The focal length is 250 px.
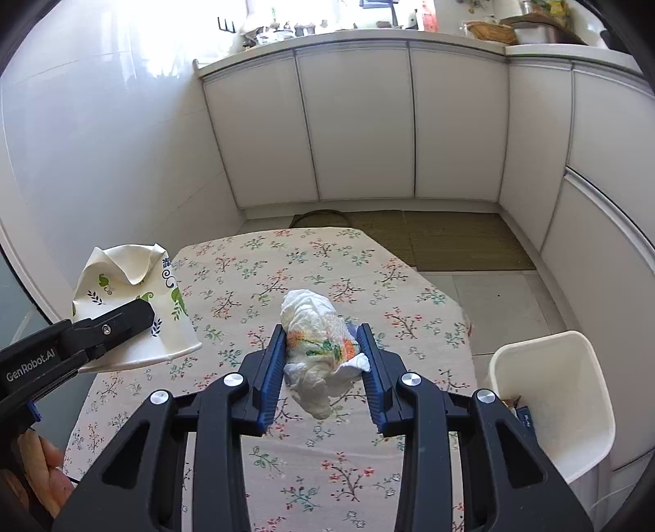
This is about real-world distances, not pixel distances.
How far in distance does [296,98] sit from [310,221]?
529 millimetres

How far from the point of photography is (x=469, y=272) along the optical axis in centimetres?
73.6

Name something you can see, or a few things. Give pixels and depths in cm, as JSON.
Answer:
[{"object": "crumpled wrapper wad", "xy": [317, 344], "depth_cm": 10.1}]

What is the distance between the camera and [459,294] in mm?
677

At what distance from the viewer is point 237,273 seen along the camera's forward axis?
455 mm

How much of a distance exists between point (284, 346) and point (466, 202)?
1114 mm

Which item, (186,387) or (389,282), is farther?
(389,282)

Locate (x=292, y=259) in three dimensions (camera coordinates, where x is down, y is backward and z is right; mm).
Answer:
(-22, -464, -56)

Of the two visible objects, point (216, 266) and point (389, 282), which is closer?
point (389, 282)

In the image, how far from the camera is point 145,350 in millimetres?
116

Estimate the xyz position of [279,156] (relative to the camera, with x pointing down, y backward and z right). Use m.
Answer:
(-0.459, -0.936, -0.172)

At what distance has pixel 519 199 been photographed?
0.712 m

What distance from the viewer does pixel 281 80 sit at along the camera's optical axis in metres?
0.718

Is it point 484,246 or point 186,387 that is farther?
point 484,246

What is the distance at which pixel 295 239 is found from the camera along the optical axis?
508 millimetres

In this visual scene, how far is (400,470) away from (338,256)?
0.359 metres

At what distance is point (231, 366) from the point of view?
1.043ft

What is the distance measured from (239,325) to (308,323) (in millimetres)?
299
